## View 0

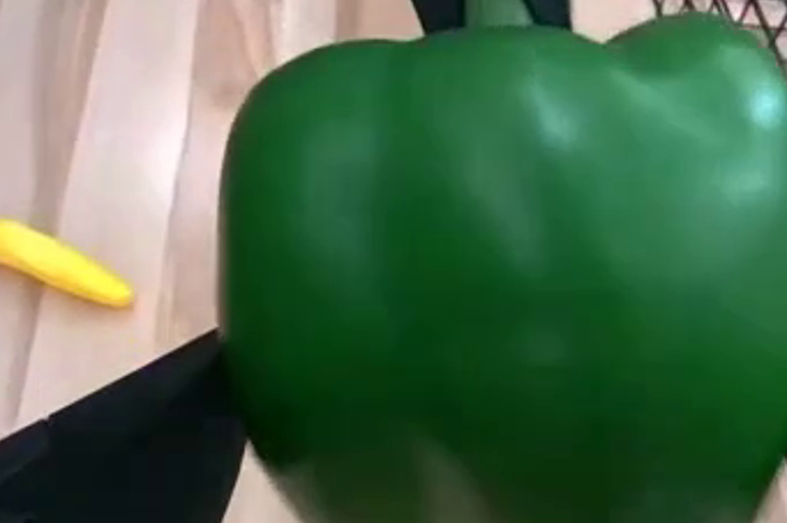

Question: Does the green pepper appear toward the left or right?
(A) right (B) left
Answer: A

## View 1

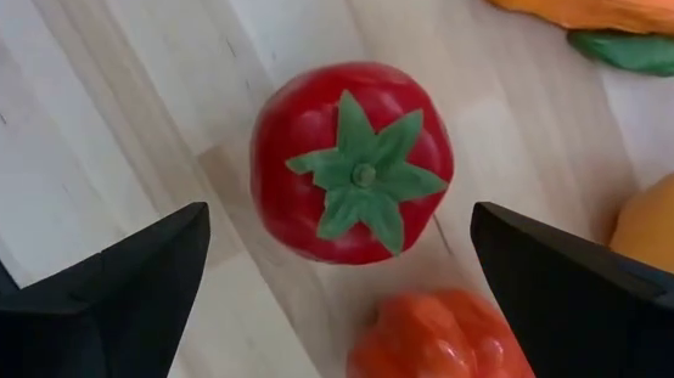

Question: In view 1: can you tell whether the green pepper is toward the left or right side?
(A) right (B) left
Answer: A

